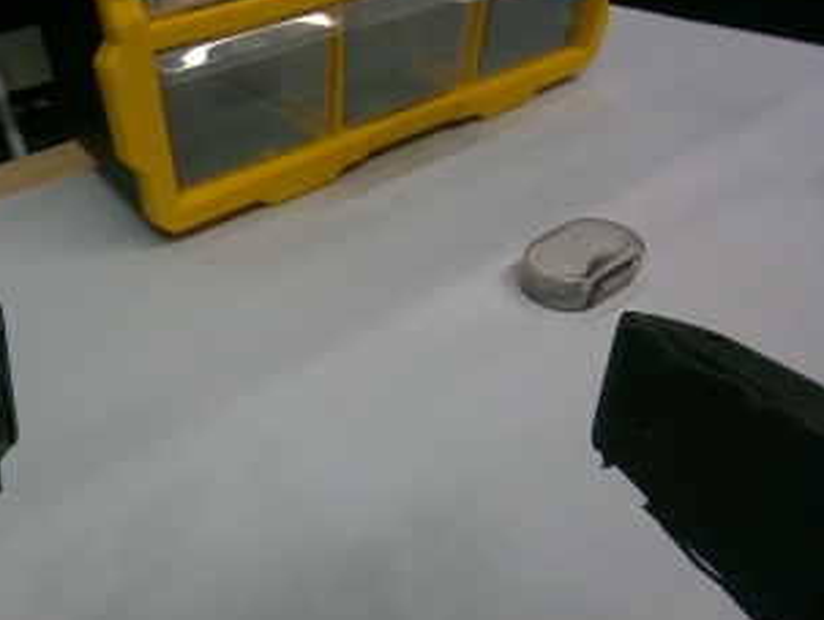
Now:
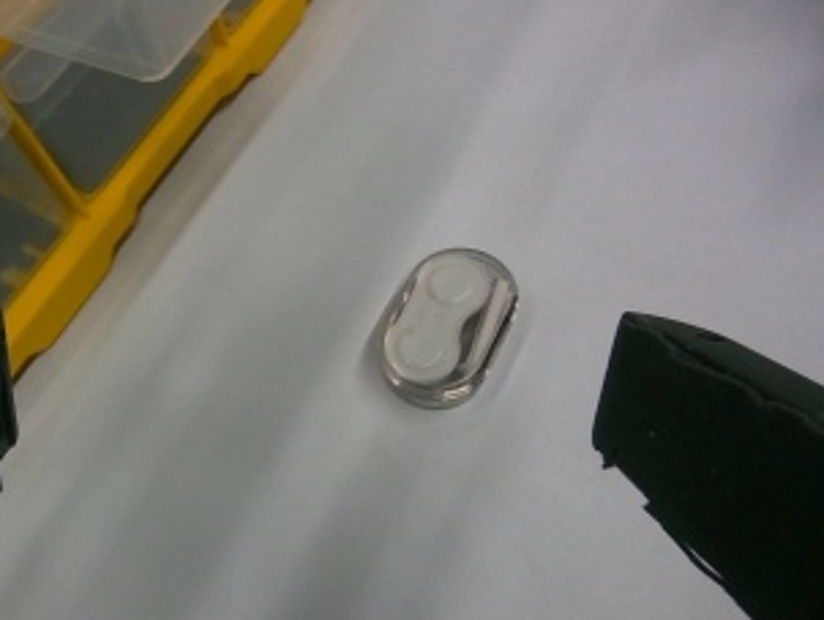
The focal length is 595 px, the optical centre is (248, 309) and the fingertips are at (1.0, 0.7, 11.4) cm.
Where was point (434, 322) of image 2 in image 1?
[573, 250]
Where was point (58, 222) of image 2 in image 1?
[316, 134]
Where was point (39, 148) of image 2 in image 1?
[340, 66]
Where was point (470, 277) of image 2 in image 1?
[611, 237]
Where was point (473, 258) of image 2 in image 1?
[617, 228]
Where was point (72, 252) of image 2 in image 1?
[315, 152]
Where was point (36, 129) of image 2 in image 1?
[344, 54]
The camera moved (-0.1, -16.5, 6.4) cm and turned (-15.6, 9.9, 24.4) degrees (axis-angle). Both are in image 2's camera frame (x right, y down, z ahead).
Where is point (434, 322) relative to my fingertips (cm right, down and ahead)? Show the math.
In image 1: (573, 250)
Lens distortion: small
Without the rotation = (573, 250) rotated by (15.6, -9.9, -24.4) degrees = (388, -22)
Parallax in y = -22 − 322 = -344 px
Pixels from centre = -22 − 309 = -331 px
Depth = (focal length × move down − pixels from centre × move ahead) / parallax = (595 × (-16.5) − (-331) × 6.4) / (-344) = (-9817.5 − (-2118.4)) / (-344) = -7699.1 / (-344) = 22.4 cm
Right of the camera = (x − centre x) × depth / focal length = (434 − 248) × 22.4 / 595 = 7.0 cm
Down from the camera = (y − centre y) × depth / focal length = (322 − 309) × 22.4 / 595 = 0.5 cm
From the fingertips = (right, down, depth) − fingertips = (7.0, 0.5, 22.4) − (1.0, 0.7, 11.4) = (6.0, -0.2, 11.0) cm
Would closing now pinch that exact spot? no
